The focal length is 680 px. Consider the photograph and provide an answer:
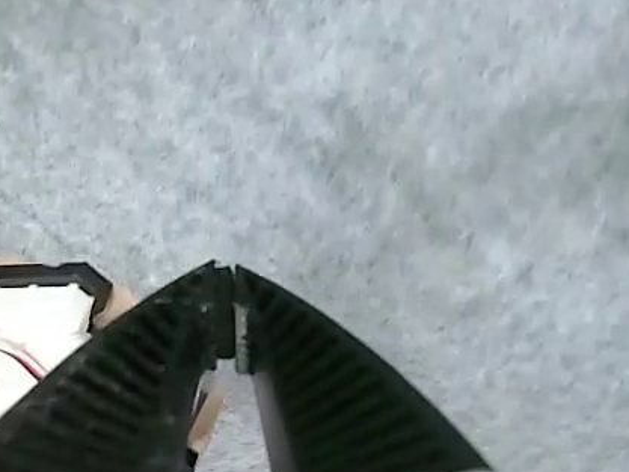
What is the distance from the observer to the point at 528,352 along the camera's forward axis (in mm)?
233

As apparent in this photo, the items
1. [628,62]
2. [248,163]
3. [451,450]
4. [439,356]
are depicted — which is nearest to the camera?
[451,450]

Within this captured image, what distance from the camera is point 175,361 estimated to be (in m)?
0.108

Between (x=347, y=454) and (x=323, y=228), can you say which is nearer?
(x=347, y=454)

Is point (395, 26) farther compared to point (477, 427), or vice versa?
point (477, 427)

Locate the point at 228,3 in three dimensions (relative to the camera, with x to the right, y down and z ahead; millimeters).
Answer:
(-21, -57, 165)

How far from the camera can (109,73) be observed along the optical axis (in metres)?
0.181

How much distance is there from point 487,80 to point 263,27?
5.7 centimetres

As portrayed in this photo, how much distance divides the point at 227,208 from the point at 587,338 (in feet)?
0.398

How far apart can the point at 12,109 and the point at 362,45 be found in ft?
0.338

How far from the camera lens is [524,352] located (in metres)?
0.233

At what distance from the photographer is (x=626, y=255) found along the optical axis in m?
0.202

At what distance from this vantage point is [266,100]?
0.181 metres

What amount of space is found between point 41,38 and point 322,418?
13.3cm

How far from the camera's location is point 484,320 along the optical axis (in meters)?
0.225

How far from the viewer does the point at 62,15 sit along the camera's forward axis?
17.2 cm

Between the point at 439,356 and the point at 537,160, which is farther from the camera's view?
the point at 439,356

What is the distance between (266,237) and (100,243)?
5.7cm

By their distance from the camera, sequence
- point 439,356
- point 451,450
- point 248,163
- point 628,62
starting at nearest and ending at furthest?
point 451,450
point 628,62
point 248,163
point 439,356

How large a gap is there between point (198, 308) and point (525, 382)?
155mm

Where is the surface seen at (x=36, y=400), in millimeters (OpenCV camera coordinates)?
(-38, 23, 95)

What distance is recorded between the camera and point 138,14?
169 mm

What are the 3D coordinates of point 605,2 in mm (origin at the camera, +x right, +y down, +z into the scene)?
(65, -52, 155)
